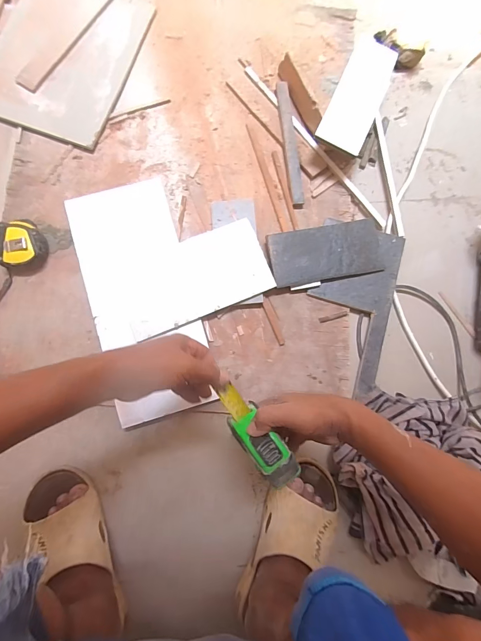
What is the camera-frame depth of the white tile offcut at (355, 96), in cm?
57.1
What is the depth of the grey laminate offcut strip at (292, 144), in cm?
60.6
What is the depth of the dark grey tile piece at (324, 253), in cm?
58.0
